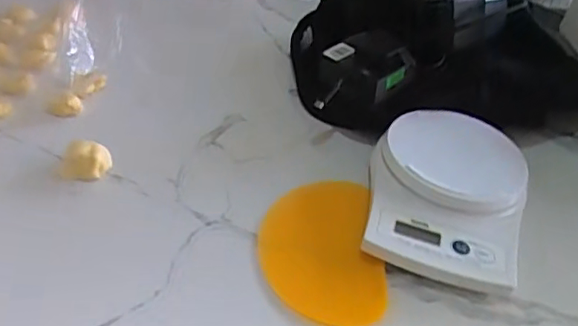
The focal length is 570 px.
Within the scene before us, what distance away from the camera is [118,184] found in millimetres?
493

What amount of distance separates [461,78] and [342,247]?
252mm

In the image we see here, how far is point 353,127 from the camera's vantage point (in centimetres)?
58.9

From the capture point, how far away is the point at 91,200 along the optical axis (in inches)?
19.07

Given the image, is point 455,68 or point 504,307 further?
point 455,68

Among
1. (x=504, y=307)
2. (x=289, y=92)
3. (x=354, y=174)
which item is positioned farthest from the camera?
(x=289, y=92)

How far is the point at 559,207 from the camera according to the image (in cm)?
54.4

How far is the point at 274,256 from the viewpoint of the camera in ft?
1.51

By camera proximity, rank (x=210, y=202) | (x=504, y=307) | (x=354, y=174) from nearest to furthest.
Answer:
(x=504, y=307)
(x=210, y=202)
(x=354, y=174)

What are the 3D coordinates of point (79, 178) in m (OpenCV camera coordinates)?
(-0.182, 0.013, 0.495)

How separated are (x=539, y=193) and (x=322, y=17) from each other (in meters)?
0.35

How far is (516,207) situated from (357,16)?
1.179ft

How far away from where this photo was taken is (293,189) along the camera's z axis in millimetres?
521

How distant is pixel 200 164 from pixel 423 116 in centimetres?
22.2

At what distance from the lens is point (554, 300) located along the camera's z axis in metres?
0.45

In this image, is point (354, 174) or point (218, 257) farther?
point (354, 174)

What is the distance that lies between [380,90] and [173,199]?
23.9 centimetres

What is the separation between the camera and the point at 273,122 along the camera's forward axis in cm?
59.8

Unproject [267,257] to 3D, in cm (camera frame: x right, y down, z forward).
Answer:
(-1.7, 7.6, 46.0)

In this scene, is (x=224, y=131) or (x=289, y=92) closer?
(x=224, y=131)

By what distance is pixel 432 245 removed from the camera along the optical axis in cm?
45.0

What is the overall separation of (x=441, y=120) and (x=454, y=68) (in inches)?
3.09

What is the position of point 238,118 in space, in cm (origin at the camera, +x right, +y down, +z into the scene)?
(-5.2, -4.6, 59.2)
